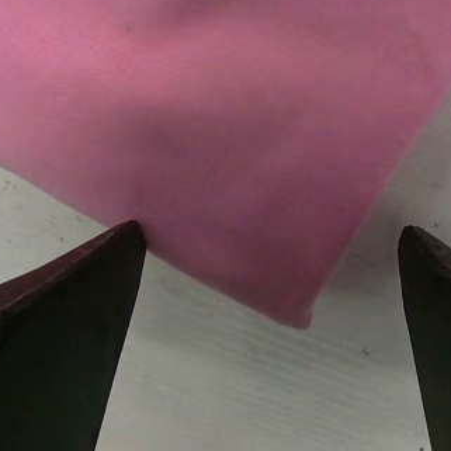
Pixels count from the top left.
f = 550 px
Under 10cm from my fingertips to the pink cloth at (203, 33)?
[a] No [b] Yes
b
